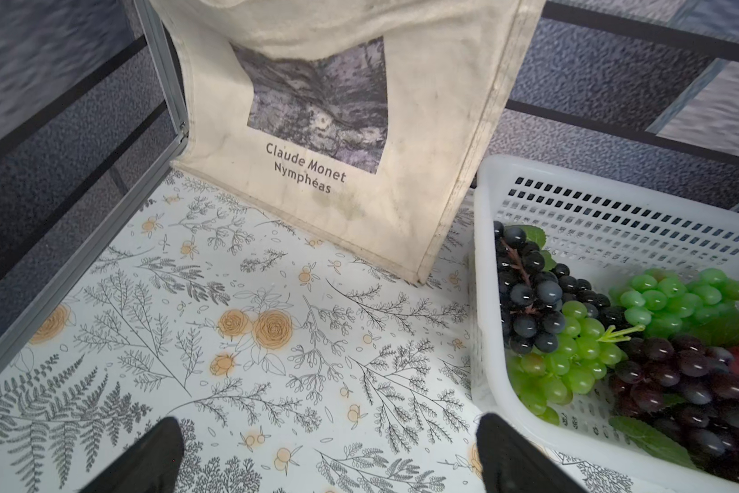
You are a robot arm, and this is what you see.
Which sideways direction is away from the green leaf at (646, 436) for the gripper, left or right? left
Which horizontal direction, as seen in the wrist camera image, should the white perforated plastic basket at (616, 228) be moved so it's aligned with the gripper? left
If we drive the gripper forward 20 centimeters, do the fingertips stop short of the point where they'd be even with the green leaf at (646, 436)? no
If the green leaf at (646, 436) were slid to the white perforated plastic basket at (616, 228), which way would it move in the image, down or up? up
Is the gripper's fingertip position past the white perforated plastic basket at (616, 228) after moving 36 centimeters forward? yes
